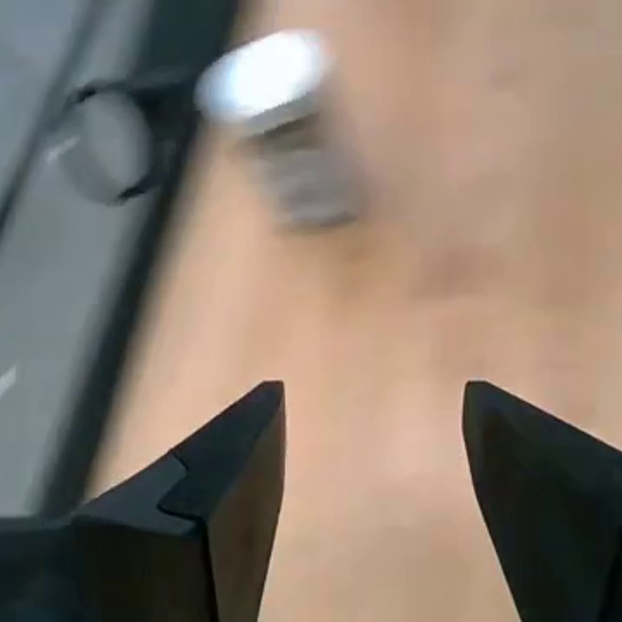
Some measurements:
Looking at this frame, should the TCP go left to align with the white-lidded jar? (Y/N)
Y
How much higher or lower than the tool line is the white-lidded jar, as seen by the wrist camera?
up: 2.6 inches
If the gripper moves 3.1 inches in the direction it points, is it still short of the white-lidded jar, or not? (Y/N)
Y
